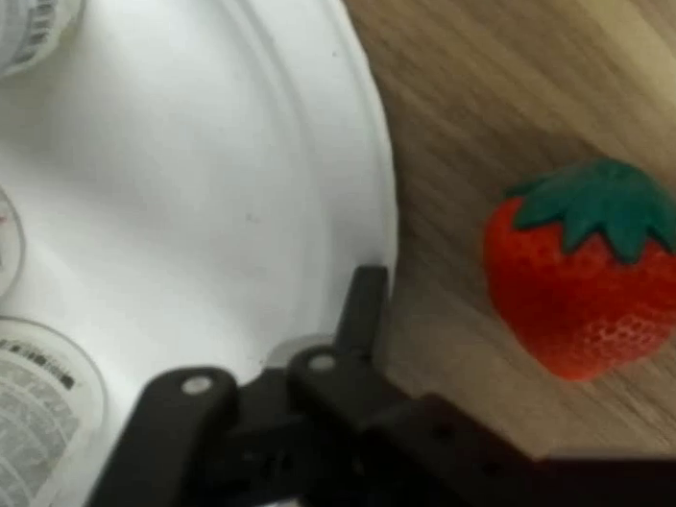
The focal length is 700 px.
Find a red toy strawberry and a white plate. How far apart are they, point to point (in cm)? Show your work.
Red toy strawberry: at (591, 245), depth ≈ 13.8 cm
White plate: at (181, 149), depth ≈ 16.4 cm
Offset in the image plane ≈ 9.2 cm
Depth offset = 16.4 - 13.8 = 2.6 cm
Total distance = √(offset in the image plane² + depth offset²) = √(9.2² + 2.6²) = 9.6 cm
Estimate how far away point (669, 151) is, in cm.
16.9
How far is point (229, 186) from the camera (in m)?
0.167
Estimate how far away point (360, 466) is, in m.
0.096
